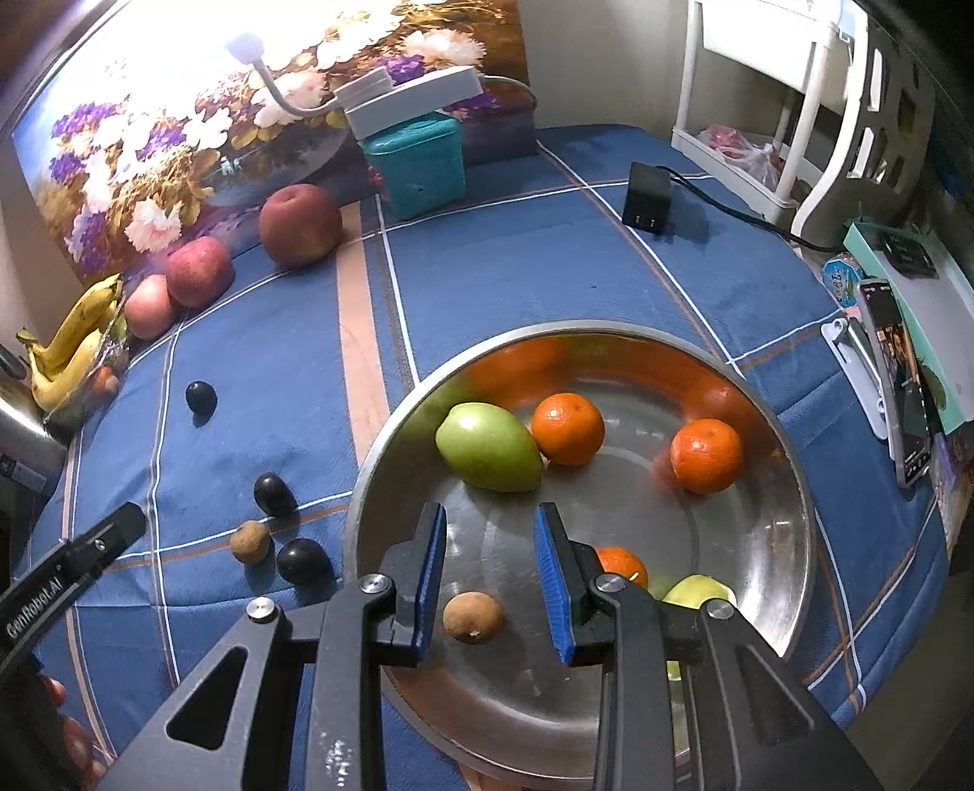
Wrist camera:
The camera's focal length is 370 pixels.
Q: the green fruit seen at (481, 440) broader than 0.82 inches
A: Yep
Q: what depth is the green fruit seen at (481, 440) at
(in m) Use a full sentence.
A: From the viewpoint of this photo, the green fruit seen at (481, 440) is 0.166 metres away.
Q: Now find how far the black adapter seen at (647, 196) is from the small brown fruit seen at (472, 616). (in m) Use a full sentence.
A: The black adapter seen at (647, 196) lies at a distance from the small brown fruit seen at (472, 616) of about 0.310 metres.
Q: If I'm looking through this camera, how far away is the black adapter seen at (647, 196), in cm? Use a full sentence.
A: Looking through the camera, the black adapter seen at (647, 196) is about 23.9 centimetres away.
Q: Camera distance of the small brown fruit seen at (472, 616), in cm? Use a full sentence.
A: Measured from the camera, the small brown fruit seen at (472, 616) is 14.5 centimetres away.
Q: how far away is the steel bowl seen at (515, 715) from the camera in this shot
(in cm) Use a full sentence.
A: The estimated depth of the steel bowl seen at (515, 715) from the camera is 13.6 centimetres.
